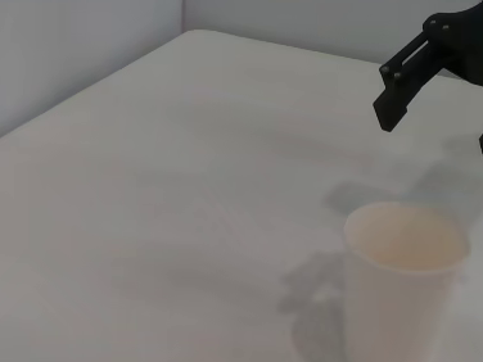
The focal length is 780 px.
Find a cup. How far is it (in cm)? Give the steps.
Position in the image: (407, 250)
Opposite edges: (346, 287), (451, 287)
Size in pixels = 451 − 346 = 105 px
Physical size ≈ 5.8 cm
Depth = focal length × physical size / size in pixels = 780 × 5.8 / 105 = 43.1 cm
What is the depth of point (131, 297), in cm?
49.0
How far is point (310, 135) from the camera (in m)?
0.744
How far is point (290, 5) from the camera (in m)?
0.972
